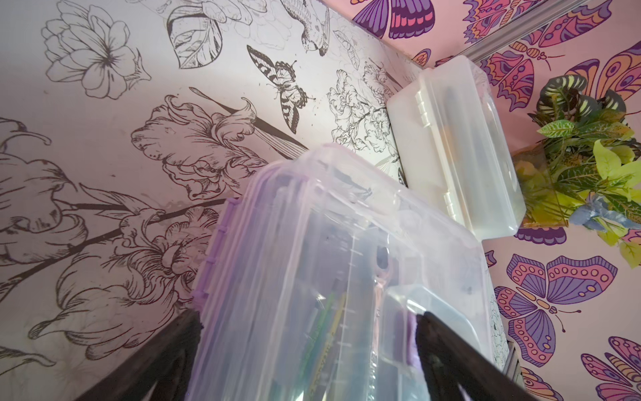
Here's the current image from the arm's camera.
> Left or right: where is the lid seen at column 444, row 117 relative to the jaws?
Right
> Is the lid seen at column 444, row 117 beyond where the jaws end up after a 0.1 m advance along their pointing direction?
Yes
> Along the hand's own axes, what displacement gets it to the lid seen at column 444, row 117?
Right 0.205 m, up 0.034 m and forward 0.293 m
